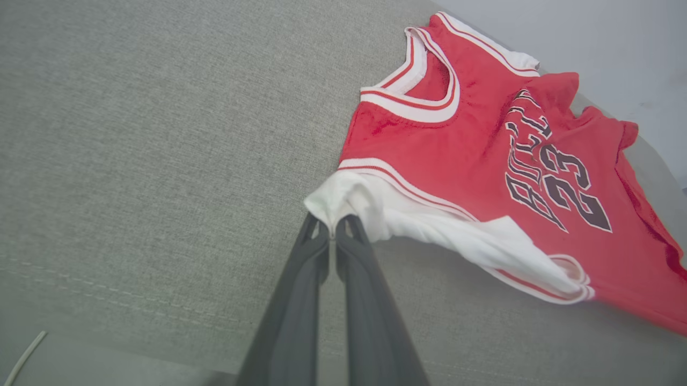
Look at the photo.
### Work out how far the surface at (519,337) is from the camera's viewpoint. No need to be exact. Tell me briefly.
Roughly 20 cm.

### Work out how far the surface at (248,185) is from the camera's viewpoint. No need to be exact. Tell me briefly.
Roughly 17 cm.

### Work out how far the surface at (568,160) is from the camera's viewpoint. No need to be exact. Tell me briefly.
Roughly 30 cm.

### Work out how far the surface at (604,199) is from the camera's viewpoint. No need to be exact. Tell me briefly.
Roughly 29 cm.

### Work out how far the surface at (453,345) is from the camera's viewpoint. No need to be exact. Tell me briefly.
Roughly 18 cm.

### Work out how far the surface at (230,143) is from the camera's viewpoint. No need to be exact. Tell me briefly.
Roughly 18 cm.

